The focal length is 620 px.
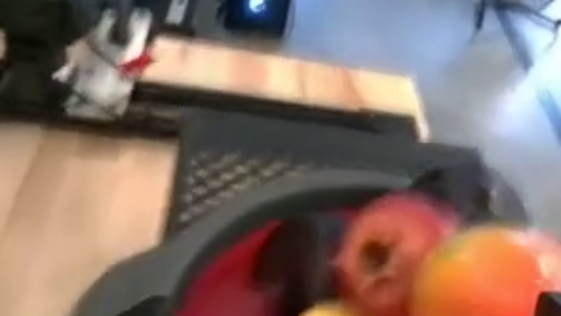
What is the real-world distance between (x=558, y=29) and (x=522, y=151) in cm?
113.9

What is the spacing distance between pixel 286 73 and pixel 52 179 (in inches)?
12.01

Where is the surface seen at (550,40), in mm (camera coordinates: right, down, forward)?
(1281, -551, 2930)

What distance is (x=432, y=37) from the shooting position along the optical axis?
2718mm

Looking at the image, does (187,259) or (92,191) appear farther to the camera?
(92,191)

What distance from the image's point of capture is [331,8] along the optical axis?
9.000 feet

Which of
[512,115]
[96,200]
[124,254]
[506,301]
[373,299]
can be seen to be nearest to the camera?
[506,301]

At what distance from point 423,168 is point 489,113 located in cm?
205.9

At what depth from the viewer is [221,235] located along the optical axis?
0.244m

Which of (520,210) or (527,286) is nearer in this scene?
(527,286)

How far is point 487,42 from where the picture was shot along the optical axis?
2790 millimetres

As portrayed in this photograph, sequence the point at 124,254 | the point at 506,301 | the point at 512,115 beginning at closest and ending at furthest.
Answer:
the point at 506,301
the point at 124,254
the point at 512,115

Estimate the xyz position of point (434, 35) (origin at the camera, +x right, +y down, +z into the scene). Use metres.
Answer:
(0.676, -0.531, 2.737)

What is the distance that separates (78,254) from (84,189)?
0.072m

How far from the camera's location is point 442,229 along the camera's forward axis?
0.193 meters

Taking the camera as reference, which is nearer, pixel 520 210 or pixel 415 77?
pixel 520 210

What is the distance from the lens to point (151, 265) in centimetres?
22.4

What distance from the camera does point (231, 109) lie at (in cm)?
64.3

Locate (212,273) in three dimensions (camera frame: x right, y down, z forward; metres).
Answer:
(-0.026, 0.044, 0.237)

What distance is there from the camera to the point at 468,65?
2.606 meters

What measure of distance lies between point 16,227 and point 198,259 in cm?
32.2

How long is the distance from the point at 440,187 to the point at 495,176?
0.081ft

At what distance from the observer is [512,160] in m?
2.153
